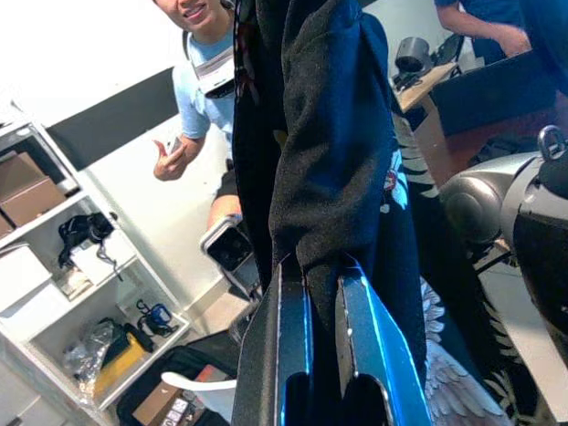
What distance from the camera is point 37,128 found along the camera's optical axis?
1531 millimetres

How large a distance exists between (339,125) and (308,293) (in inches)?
1.94

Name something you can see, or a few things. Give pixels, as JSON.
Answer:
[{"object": "wall", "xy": [102, 49]}]

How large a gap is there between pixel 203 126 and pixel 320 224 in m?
1.116

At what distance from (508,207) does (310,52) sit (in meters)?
0.223

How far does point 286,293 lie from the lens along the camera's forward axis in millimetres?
81

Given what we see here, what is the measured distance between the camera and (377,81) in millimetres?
114

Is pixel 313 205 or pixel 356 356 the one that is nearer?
pixel 356 356

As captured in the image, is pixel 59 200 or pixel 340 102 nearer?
pixel 340 102

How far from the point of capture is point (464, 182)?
309 millimetres

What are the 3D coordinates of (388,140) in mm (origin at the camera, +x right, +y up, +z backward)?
(31, 21, -109)

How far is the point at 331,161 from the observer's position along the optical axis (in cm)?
10.3

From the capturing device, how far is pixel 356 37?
0.112m

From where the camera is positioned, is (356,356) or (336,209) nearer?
(356,356)

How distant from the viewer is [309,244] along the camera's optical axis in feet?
0.303

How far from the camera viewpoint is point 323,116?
0.343 feet

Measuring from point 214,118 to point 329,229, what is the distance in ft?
3.385

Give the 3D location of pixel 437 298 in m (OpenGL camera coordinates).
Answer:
(0.069, -0.039, -0.165)
